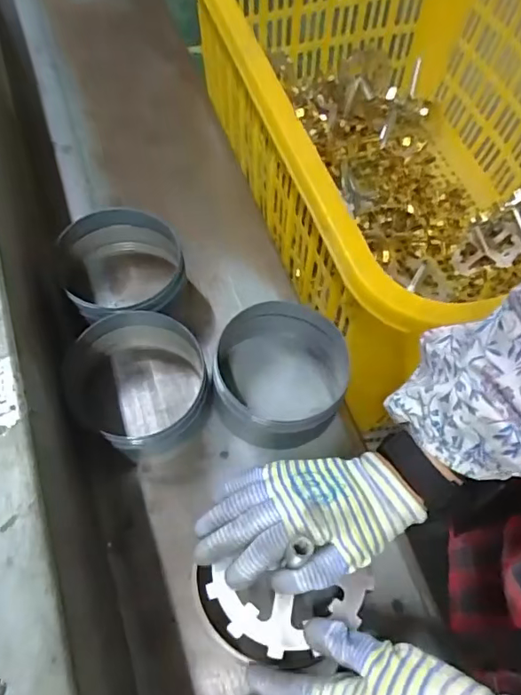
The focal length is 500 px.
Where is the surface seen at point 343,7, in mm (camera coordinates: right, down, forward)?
(150, -610, 1024)

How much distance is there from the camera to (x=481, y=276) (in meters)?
0.840

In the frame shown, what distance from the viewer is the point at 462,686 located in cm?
26.6

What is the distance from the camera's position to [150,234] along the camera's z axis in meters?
0.587

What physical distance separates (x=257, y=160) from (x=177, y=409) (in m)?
0.418

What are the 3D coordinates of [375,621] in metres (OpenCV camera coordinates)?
(0.103, 0.245, 0.422)

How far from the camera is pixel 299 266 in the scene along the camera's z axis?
0.695m

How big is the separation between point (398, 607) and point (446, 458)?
0.186 metres

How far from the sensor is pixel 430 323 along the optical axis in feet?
1.422

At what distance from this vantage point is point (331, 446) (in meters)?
0.524

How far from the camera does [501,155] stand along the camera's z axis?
1.036m

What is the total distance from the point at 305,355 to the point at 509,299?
0.744 feet

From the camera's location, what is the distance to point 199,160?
0.751 m

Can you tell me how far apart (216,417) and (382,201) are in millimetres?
606

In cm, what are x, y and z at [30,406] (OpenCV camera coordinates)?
(-15.4, 4.1, 32.8)

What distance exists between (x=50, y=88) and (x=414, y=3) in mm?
705

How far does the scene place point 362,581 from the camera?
357 mm

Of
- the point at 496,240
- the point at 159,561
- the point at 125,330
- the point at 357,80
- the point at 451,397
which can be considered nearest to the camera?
the point at 451,397

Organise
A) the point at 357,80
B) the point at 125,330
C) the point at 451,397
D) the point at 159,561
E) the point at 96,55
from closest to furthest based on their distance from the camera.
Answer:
the point at 451,397 → the point at 159,561 → the point at 125,330 → the point at 96,55 → the point at 357,80

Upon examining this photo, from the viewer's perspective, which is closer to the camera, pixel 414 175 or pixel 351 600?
pixel 351 600

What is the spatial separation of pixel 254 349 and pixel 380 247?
532 millimetres

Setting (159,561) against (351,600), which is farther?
(159,561)
